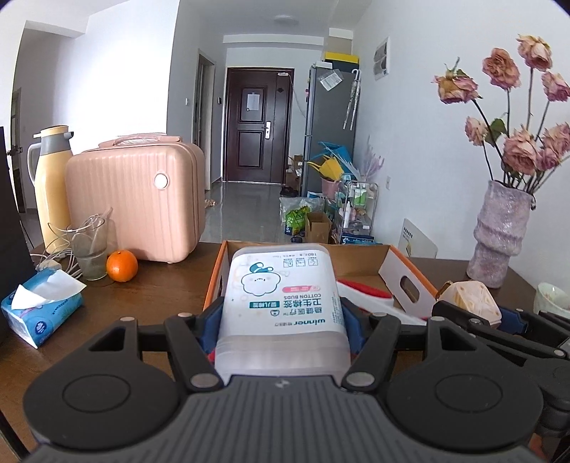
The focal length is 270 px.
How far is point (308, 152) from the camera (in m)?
2.879
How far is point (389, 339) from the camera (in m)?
0.079
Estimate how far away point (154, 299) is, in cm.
40.3
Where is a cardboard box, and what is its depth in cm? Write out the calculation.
Position in the image: (317, 224)
Edge pixels: (305, 227), (330, 228)
Size in the image = sqrt((330 - 305)**2 + (228 - 227)**2) = 25 px
Physical size ~ 22.9 cm
Distance = focal length * physical size / size in the image = 270 * 22.9 / 25 = 247.3 cm
